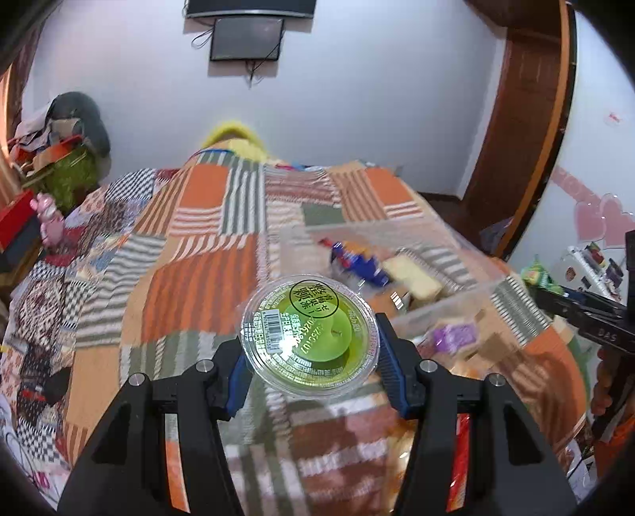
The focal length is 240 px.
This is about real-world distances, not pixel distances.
From point (220,230) to point (219,369) it is 472 mm.
The camera is separated from point (337,49) by 1107 mm.
Depth comparison of point (199,77) and point (187,188): the farther is point (199,77).
Of point (294,154) and point (219,369), the one in front from the camera's view is point (219,369).
Comparing point (355,322) and point (220,230), the more distant object is point (220,230).
Straight-line distance, point (199,77) to point (337,49): 852 mm.
